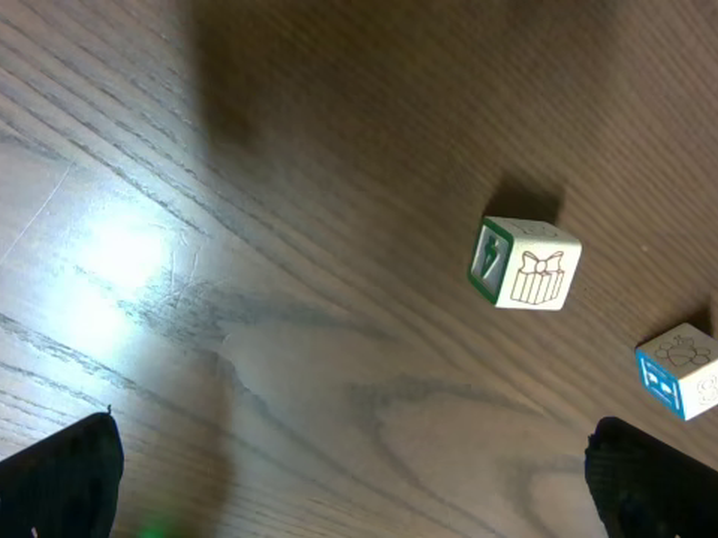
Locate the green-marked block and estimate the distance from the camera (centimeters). (x=527, y=263), 19 centimetres
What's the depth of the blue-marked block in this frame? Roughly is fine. 23 centimetres
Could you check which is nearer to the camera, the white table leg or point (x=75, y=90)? White table leg not found
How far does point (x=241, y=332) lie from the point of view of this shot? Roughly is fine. 20 centimetres
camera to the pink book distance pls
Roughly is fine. No pink book in view
